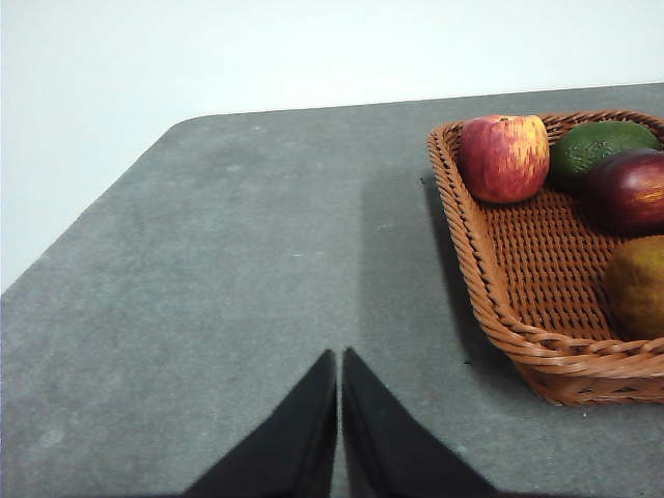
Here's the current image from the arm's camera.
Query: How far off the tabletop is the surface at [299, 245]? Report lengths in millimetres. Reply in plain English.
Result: Its height is 0 millimetres.
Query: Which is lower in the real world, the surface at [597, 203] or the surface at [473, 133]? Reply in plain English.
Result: The surface at [597, 203] is lower.
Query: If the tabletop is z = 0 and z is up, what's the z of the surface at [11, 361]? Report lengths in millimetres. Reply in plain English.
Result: Its height is 0 millimetres.
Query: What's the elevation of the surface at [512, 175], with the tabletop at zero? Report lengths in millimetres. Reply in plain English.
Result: It's 48 millimetres up.
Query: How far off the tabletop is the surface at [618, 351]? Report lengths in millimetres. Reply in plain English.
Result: It's 60 millimetres up.
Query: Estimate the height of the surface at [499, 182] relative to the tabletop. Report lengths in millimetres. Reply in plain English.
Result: Its height is 42 millimetres.
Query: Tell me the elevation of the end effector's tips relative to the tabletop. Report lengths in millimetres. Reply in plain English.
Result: The drop is 115 millimetres.
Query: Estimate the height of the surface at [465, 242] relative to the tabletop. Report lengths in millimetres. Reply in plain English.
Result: Its height is 59 millimetres.
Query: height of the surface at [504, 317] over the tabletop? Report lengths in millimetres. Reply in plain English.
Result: Its height is 61 millimetres.
